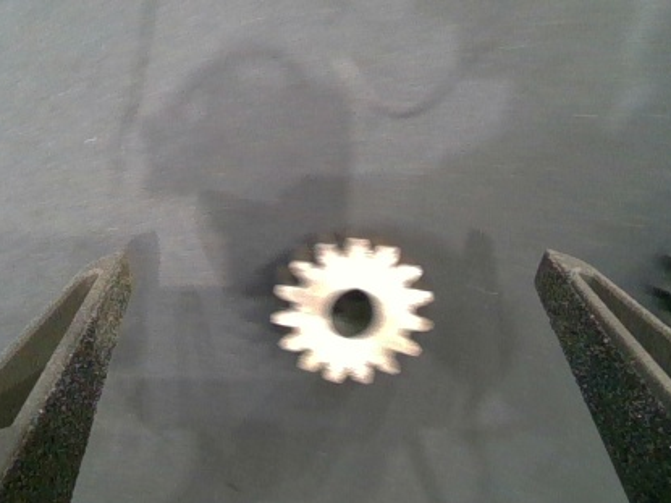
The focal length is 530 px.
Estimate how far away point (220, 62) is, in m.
0.149
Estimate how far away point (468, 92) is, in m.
0.152
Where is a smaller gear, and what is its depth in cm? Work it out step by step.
Pixel: (351, 317)
Edges: (352, 238), (352, 379)
Apparent size = 379 - 238 = 141 px
Real size ≈ 4.1 cm
Distance from the camera = focal length · real size / apparent size = 530 · 4.1 / 141 = 15.4 cm
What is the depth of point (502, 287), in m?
0.168
